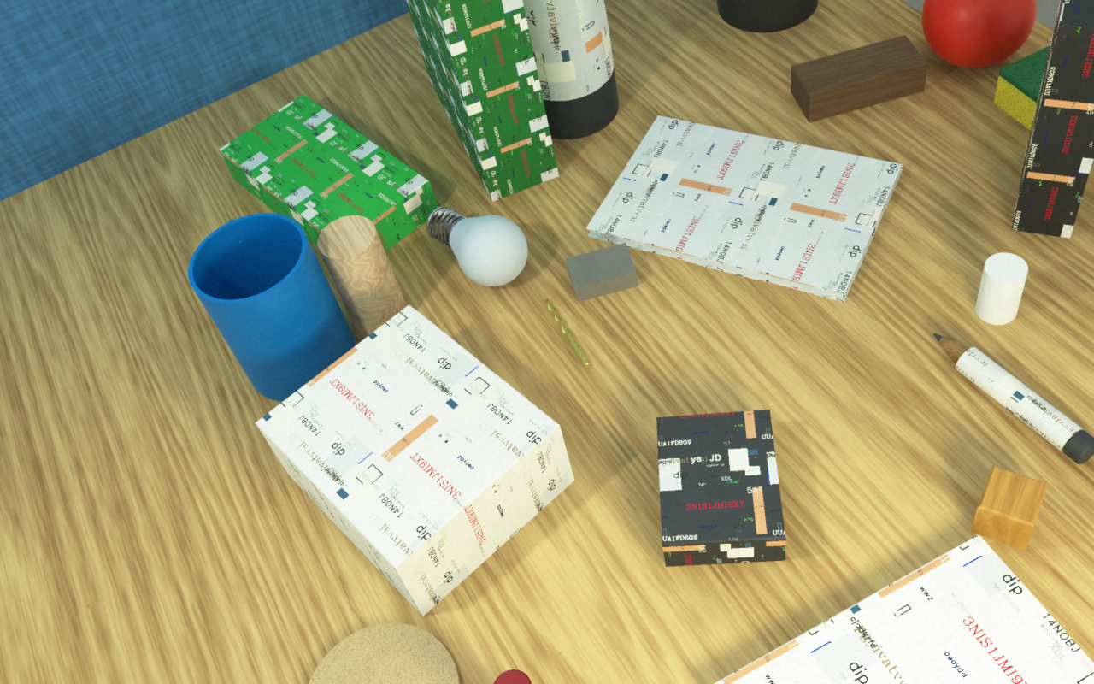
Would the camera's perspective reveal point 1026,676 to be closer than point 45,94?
Yes

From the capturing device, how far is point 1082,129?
26.68 inches

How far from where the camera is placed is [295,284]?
27.56 inches

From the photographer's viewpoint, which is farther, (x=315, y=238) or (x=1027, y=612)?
(x=315, y=238)

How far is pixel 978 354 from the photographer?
2.229 feet

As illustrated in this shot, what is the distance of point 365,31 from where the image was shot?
1043mm

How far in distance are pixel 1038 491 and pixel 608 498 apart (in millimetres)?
246

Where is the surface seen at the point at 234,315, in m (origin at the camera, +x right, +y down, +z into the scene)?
(-0.200, -0.017, 0.698)

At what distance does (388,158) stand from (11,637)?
0.43 metres

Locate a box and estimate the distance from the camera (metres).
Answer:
(419, 455), 0.644 metres

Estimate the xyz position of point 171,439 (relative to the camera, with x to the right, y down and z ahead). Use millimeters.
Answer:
(-263, 69, 766)

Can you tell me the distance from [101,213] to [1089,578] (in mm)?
796

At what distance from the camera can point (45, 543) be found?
72.7cm

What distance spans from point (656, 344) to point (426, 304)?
0.18 meters

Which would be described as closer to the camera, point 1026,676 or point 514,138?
point 1026,676

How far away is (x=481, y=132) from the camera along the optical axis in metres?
0.81

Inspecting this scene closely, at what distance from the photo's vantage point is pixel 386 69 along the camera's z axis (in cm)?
99.9

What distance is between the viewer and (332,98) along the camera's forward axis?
98.5cm
